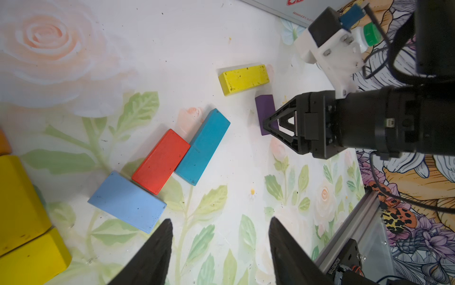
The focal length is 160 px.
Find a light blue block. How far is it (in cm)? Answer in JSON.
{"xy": [120, 198], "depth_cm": 14.6}
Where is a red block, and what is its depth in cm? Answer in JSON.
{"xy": [152, 174], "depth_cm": 16.4}
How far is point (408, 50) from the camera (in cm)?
38.7
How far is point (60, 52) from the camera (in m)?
0.15
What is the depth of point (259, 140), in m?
0.26
